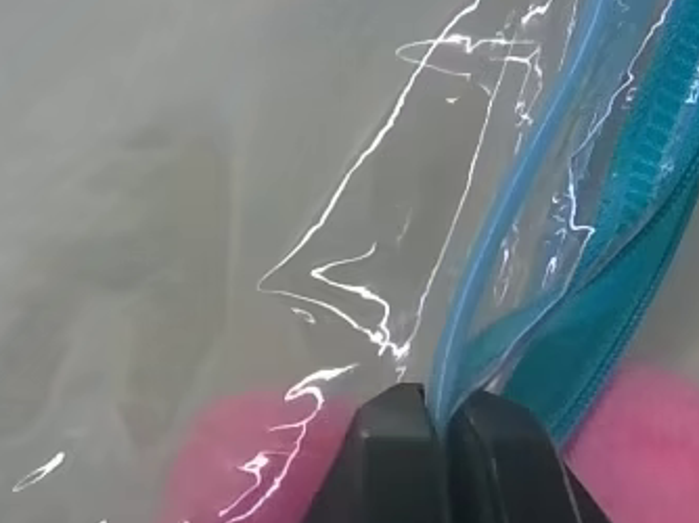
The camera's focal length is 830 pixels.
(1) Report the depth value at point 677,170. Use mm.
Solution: 105 mm.
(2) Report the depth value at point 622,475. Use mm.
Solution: 100 mm.
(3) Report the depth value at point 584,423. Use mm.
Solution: 105 mm.
